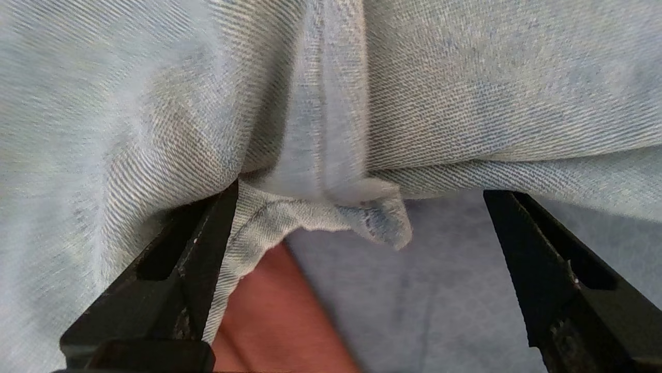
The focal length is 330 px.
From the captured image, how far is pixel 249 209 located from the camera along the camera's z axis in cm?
11.0

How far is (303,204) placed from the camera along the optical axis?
0.358 feet
